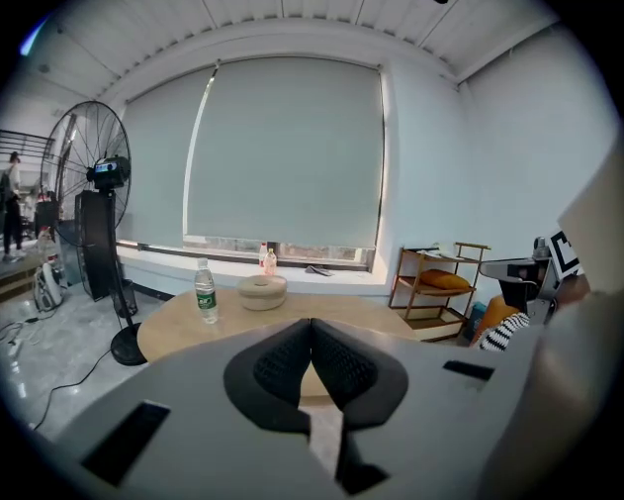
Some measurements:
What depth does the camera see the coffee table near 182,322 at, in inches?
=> 17.1 inches
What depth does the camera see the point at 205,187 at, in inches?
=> 46.5 inches
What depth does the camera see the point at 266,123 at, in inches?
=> 43.0 inches
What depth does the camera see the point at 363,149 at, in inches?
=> 46.7 inches
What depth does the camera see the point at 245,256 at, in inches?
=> 57.0 inches
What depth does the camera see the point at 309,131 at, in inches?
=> 44.5 inches
